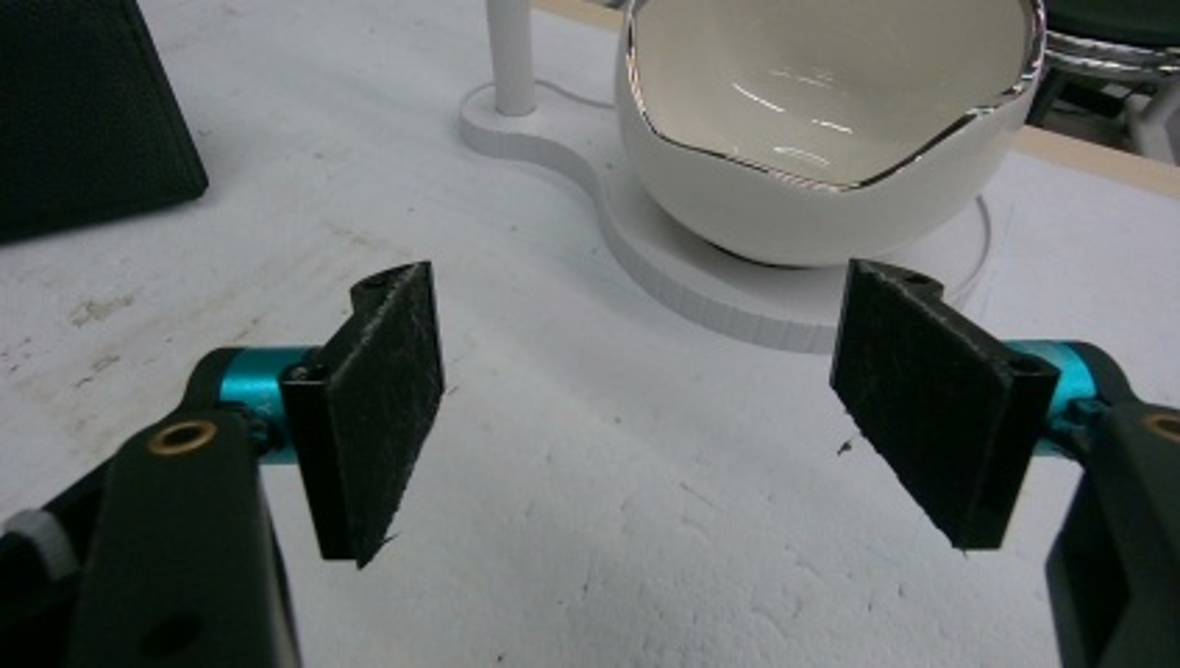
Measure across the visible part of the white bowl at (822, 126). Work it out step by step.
True span: about 11.6 cm
Edge pixels: (622, 133), (1008, 133)
Span in pixels = 1008 - 622 = 386 px
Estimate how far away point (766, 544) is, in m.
0.175
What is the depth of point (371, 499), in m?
0.082
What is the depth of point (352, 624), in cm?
16.0
